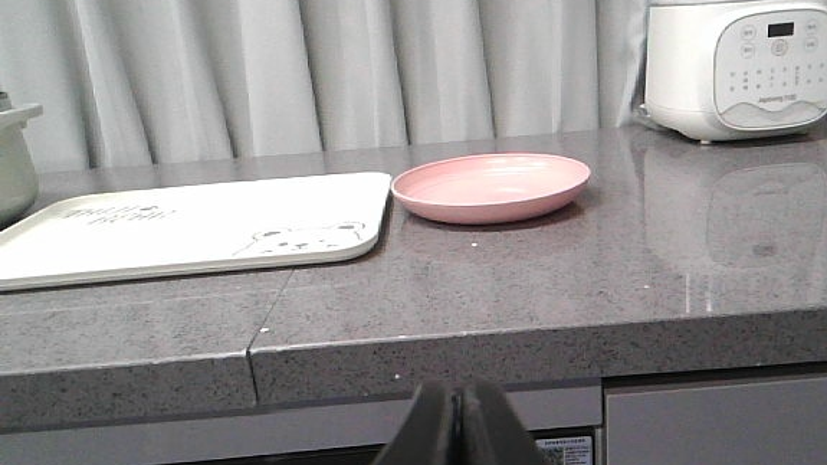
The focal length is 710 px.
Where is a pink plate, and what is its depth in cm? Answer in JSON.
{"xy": [492, 186], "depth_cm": 76.1}
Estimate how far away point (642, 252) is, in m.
0.563
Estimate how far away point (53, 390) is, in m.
0.459
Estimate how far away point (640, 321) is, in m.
0.454
